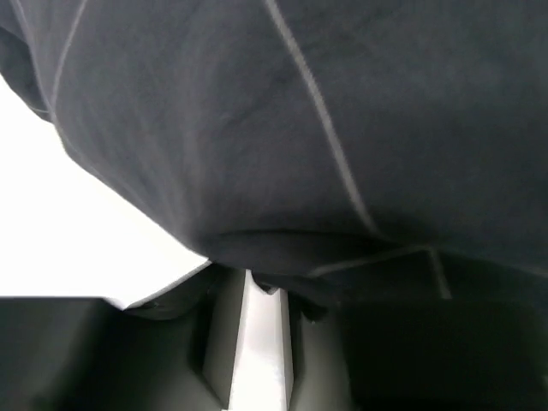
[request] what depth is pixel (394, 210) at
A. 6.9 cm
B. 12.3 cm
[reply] A.
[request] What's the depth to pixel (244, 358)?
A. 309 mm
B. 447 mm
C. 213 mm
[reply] C.
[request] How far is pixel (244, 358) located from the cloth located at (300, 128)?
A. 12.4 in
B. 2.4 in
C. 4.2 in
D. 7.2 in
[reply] D.
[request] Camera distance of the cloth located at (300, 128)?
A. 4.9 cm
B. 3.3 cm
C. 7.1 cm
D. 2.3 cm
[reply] C.
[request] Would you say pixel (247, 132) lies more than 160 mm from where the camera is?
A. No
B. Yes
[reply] A.
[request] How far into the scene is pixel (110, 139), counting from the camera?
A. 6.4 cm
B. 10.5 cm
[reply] B.
